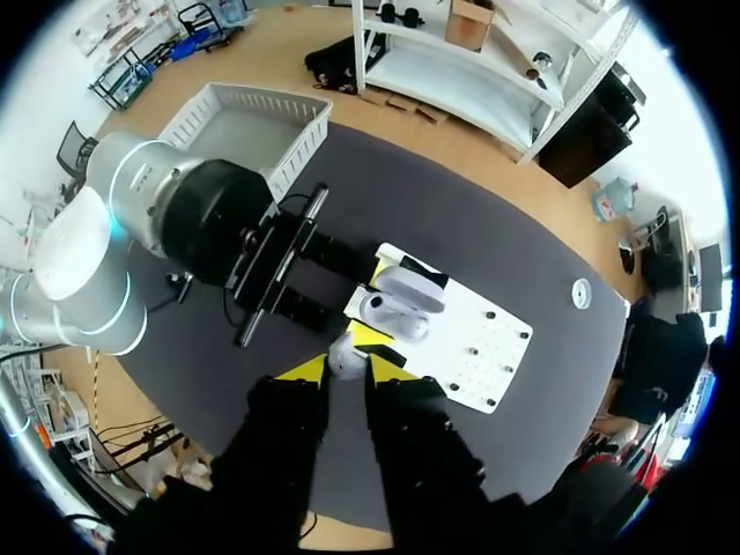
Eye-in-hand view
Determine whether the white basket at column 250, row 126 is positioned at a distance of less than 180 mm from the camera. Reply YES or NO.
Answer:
NO
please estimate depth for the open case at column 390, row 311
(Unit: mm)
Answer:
155 mm
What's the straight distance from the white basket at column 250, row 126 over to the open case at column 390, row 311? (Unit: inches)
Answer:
18.9 in
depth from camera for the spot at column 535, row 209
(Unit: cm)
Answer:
114.9 cm
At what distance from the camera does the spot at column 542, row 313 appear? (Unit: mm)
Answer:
334 mm
